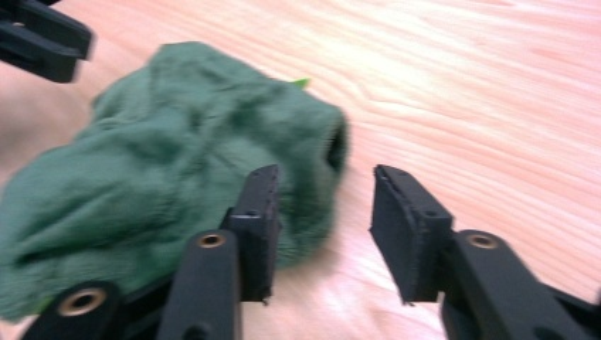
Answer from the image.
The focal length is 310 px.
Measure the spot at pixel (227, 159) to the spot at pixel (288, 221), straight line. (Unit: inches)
around 1.5 inches
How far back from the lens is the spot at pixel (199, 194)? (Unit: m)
around 0.127 meters
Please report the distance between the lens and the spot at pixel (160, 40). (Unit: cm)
around 31.3 centimeters
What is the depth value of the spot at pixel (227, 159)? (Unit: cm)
around 13.6 centimeters
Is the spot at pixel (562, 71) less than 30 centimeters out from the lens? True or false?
true
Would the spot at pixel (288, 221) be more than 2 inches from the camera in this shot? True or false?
true
